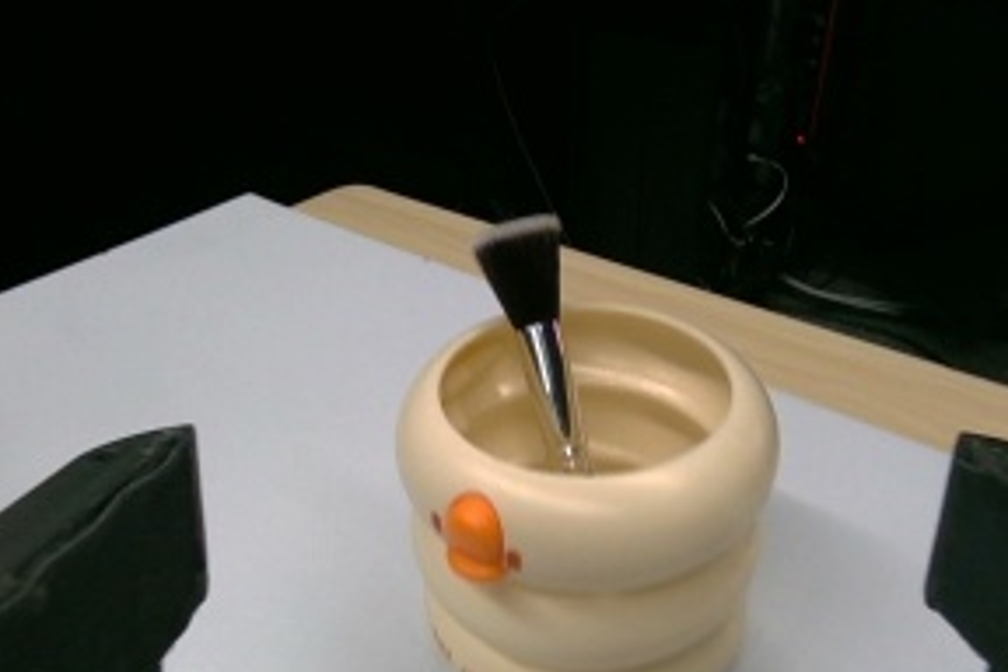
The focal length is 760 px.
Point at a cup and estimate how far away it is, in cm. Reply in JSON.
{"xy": [586, 568], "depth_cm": 17.4}
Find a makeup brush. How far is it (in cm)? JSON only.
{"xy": [519, 246], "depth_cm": 21.5}
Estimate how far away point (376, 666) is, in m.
0.250
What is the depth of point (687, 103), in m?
1.308
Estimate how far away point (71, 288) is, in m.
0.492
